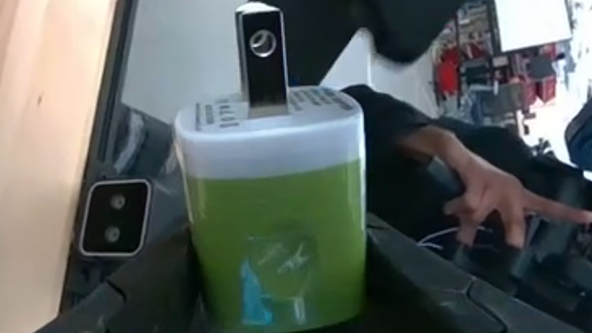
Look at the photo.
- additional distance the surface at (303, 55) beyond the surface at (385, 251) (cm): 4.0
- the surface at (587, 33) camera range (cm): 480.2
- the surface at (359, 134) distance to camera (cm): 7.9
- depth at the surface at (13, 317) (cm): 25.1
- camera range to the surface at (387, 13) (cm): 6.3
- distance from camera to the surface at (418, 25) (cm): 6.4
